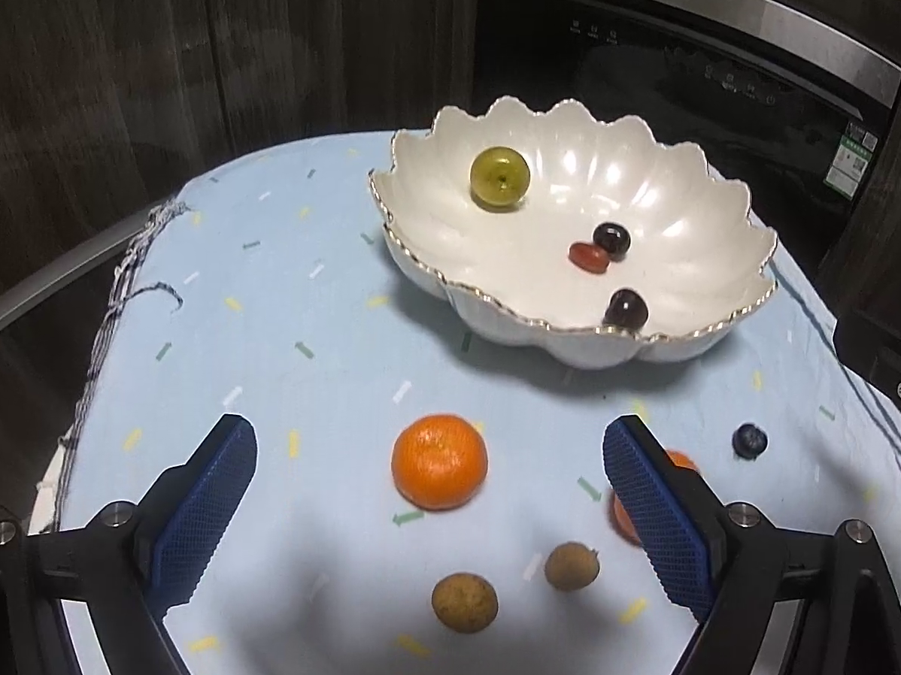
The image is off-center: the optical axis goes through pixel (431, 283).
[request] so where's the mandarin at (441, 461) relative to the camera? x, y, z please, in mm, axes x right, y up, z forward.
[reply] (6, -73, 191)
